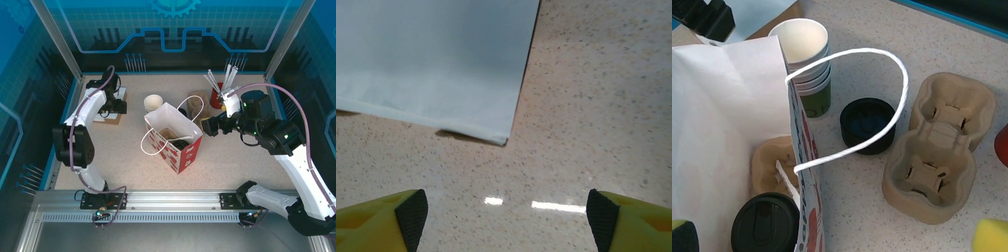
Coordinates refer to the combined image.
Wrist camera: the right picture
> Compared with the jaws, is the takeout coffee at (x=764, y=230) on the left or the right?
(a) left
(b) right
(a)
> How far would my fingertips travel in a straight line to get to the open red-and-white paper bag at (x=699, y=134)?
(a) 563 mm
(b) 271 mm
(b)
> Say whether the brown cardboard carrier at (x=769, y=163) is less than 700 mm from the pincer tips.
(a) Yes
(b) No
(a)
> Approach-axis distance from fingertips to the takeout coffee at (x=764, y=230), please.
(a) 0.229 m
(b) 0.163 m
(b)
